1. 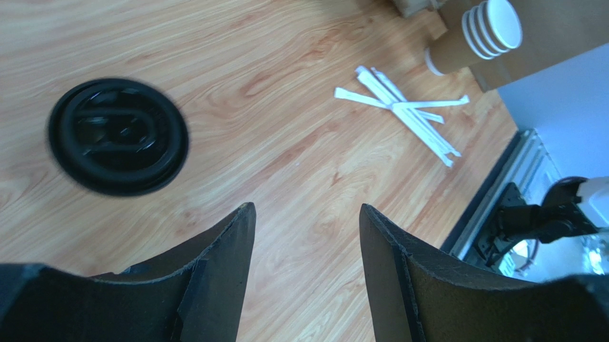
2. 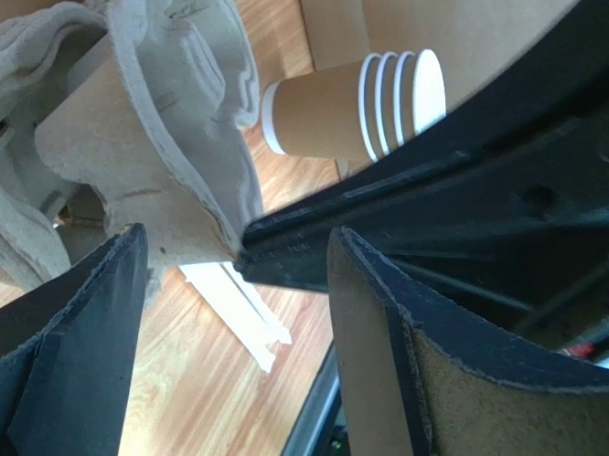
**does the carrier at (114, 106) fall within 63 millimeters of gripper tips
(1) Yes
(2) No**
(1) Yes

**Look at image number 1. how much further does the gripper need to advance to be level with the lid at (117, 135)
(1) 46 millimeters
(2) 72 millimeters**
(2) 72 millimeters

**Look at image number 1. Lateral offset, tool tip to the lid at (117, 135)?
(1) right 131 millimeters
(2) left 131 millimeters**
(2) left 131 millimeters

